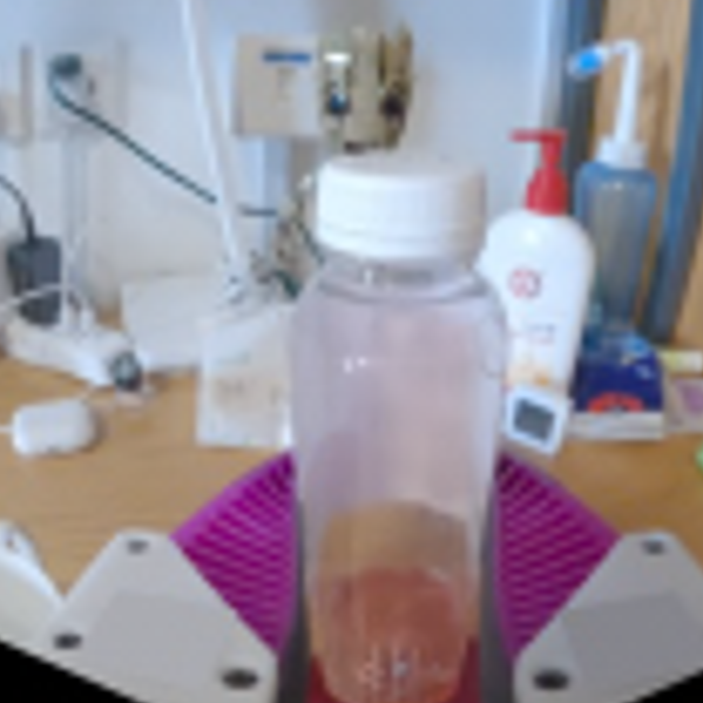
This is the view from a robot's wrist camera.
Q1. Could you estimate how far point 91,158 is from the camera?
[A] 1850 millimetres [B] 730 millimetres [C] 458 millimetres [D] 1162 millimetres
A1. [C] 458 millimetres

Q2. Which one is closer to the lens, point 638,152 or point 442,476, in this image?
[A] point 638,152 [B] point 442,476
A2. [B] point 442,476

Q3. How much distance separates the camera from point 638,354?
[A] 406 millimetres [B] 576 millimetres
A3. [A] 406 millimetres

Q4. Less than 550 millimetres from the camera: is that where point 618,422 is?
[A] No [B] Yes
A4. [B] Yes

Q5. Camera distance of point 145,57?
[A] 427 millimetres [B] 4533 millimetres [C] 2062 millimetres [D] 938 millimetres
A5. [A] 427 millimetres

